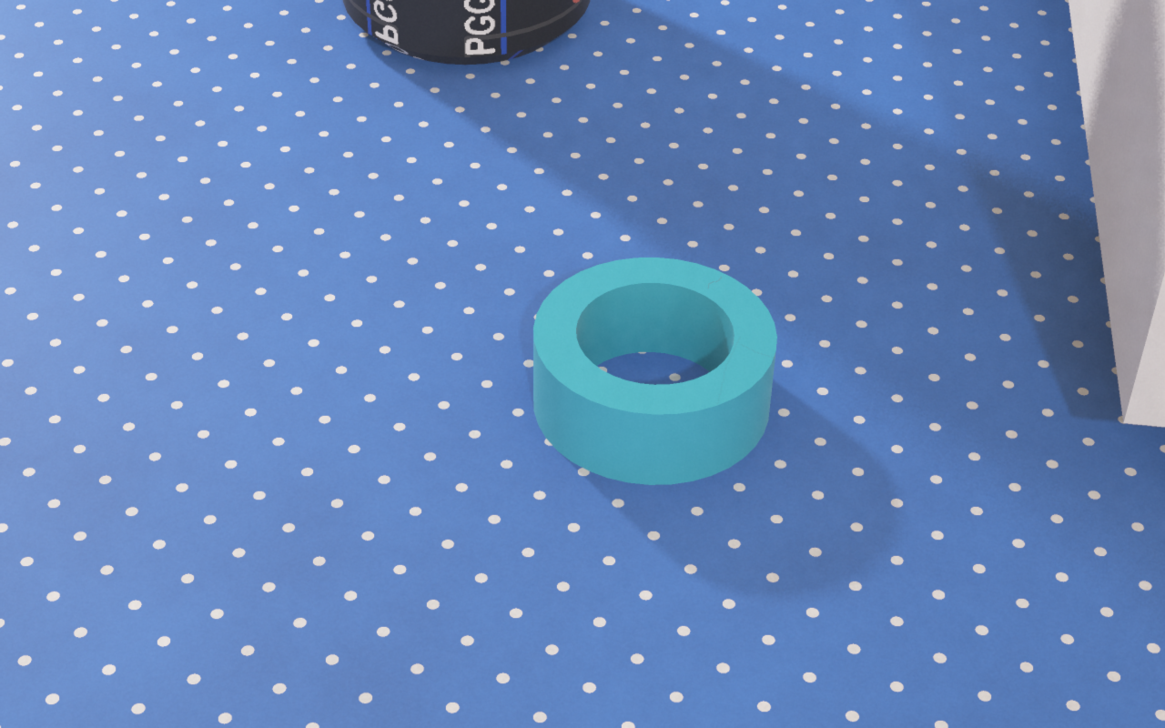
need width of the roll of tape
=> around 48 mm
